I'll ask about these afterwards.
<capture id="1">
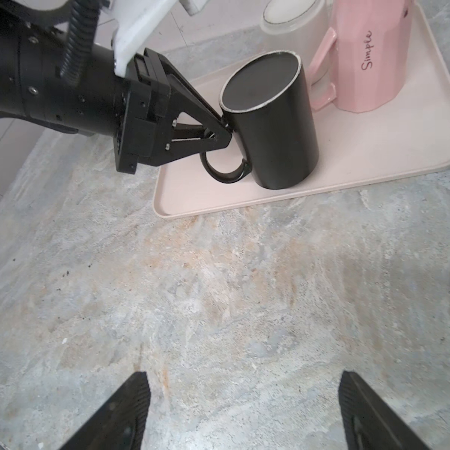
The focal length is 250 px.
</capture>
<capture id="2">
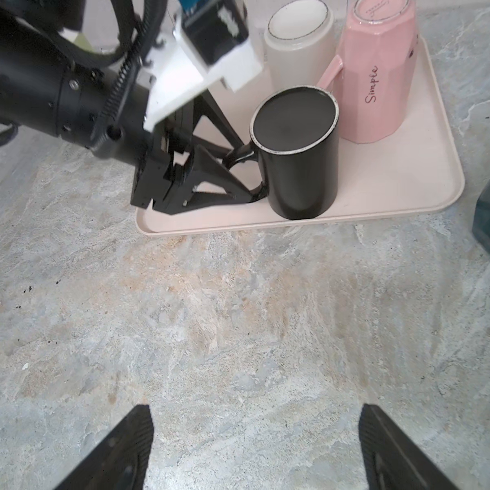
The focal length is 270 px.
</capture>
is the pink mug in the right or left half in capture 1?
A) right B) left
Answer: A
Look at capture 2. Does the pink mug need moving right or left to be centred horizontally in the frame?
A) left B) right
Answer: A
